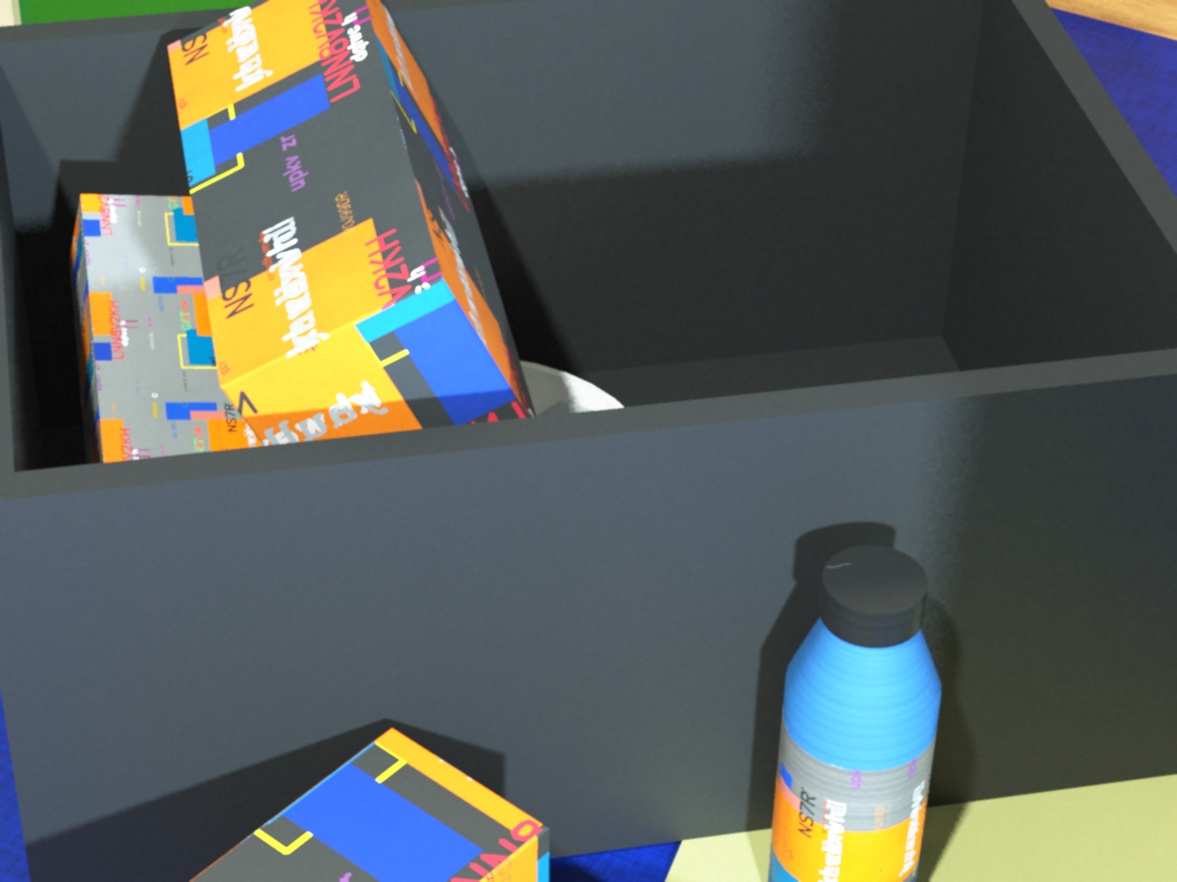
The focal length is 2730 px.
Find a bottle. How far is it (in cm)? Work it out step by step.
Location: (857, 727)
Edge pixels: (783, 709), (936, 723)
Size in pixels = √((936 - 783)² + (723 - 709)²) = 154 px
Actual size ≈ 4.5 cm
Depth = focal length · actual size / size in pixels = 2730 · 4.5 / 154 = 79.8 cm
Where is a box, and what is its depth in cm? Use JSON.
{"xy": [336, 229], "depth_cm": 80.8}
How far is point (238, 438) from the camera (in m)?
0.887
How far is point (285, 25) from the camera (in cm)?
90.6
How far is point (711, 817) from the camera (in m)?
0.875
